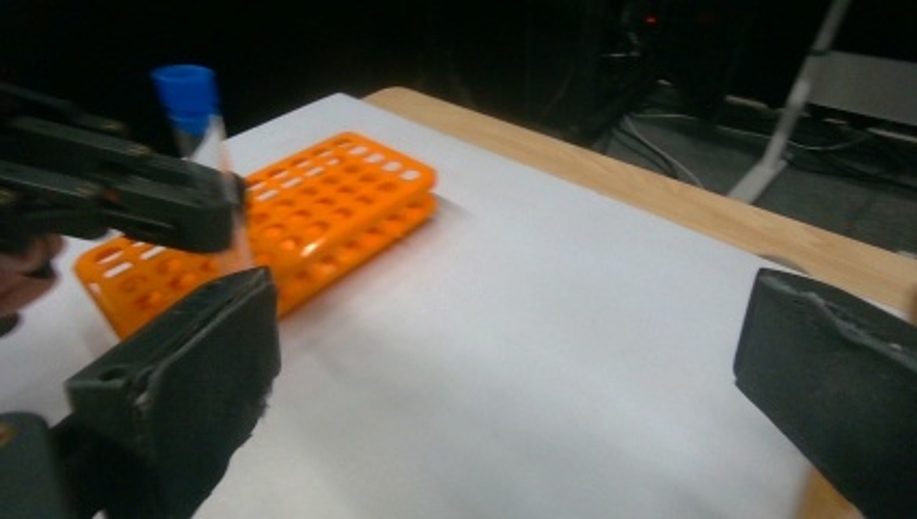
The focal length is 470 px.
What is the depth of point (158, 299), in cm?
28.9
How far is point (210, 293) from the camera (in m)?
0.075
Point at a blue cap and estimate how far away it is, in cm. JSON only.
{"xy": [187, 85], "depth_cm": 15.0}
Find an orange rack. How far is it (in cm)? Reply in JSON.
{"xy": [338, 200], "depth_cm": 35.8}
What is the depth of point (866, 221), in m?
1.339
